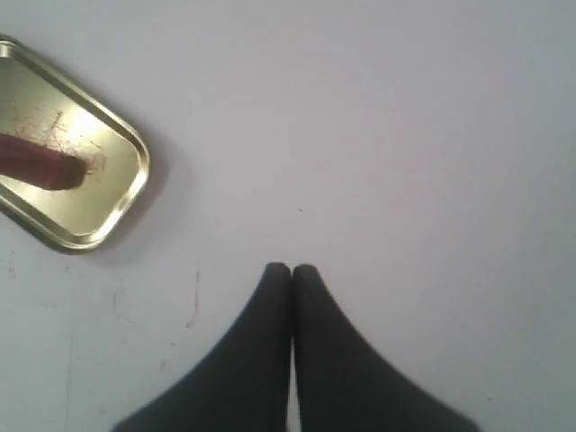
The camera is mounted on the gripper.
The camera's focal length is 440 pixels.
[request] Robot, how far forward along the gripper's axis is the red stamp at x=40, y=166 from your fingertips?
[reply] 15.1 centimeters
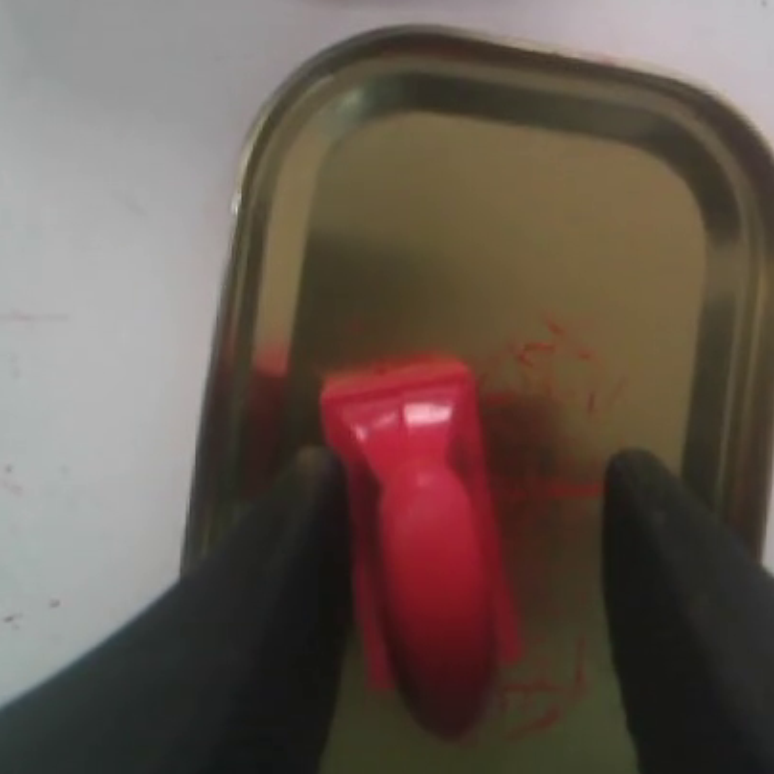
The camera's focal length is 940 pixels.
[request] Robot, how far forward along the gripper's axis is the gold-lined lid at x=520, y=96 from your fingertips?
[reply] 4.5 centimeters
